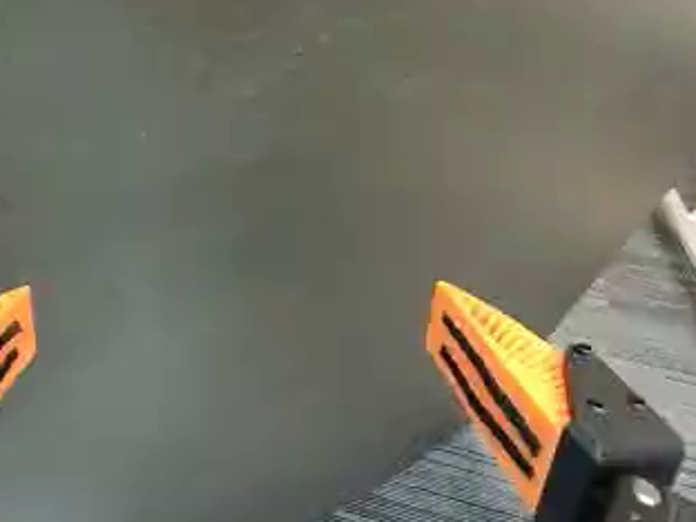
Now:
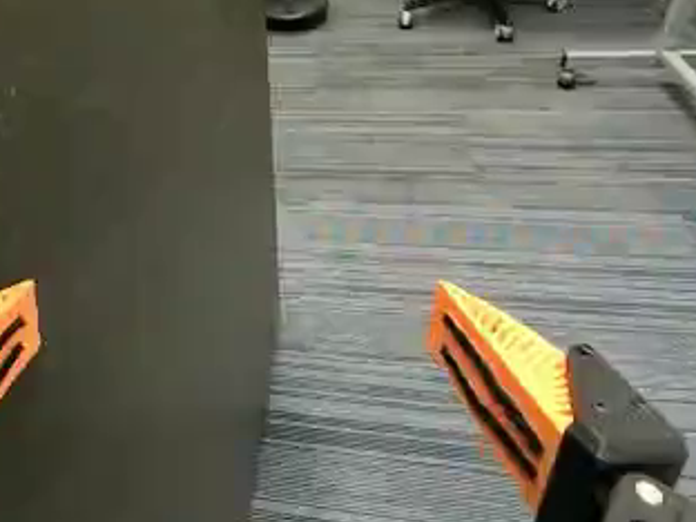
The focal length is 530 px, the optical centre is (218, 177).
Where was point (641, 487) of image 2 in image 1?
on the gripper
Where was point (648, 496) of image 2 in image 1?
on the gripper
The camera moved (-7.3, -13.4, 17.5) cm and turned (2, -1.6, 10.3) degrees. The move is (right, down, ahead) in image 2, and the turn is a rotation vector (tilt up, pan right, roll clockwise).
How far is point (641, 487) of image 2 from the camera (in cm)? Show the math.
Same point in image 1: it moves with the camera, so can't triangulate
Depth by eye: about 10.2 cm
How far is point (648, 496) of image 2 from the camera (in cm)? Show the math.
Same point in image 1: it moves with the camera, so can't triangulate
Depth by eye: about 10.0 cm
